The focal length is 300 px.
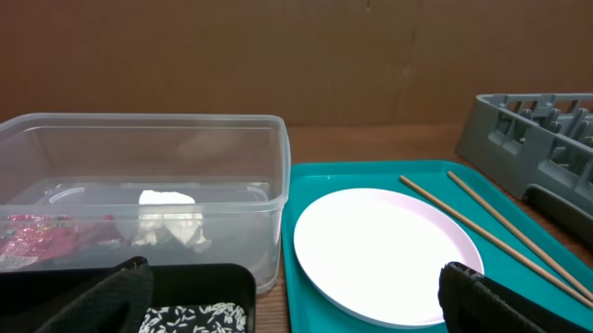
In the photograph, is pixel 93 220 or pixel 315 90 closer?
pixel 93 220

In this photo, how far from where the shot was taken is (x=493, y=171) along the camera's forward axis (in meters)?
0.470

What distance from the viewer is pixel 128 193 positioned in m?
0.387

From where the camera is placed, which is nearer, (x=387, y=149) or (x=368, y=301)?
(x=368, y=301)

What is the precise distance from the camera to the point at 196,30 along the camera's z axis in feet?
1.663

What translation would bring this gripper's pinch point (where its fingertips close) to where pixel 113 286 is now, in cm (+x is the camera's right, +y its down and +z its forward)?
(-4.6, -0.3, -2.0)

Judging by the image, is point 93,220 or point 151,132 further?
point 151,132

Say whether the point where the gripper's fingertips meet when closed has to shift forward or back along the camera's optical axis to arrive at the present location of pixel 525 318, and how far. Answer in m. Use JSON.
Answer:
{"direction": "back", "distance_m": 0.034}

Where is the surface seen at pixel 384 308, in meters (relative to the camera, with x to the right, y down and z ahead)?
(0.075, 0.122, 0.258)

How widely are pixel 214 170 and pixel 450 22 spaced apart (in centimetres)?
50.6

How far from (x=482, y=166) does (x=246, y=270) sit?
434mm

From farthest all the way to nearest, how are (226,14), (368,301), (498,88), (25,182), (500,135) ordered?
(498,88)
(226,14)
(500,135)
(25,182)
(368,301)

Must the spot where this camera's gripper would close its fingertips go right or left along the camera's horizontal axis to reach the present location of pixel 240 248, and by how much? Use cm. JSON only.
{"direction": "left", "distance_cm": 4.5}

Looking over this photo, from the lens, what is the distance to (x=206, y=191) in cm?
39.9

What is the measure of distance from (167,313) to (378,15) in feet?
1.787

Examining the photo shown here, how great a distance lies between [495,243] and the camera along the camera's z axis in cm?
33.8

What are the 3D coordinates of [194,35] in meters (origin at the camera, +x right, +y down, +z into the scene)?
(-0.176, -0.225, 0.511)

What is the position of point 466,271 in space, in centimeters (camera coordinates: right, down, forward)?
(4.7, 2.9, 8.4)

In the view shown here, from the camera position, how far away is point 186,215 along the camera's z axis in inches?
8.85

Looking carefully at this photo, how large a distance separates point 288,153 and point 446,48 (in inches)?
18.38

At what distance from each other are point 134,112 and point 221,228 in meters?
0.444

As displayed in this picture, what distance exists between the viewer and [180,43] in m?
0.514

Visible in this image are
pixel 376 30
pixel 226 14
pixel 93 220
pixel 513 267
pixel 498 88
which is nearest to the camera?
pixel 93 220

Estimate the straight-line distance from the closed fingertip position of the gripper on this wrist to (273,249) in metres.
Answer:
0.166

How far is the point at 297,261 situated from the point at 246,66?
14.97 inches

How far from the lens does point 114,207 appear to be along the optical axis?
217 mm

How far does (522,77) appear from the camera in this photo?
2.077 feet
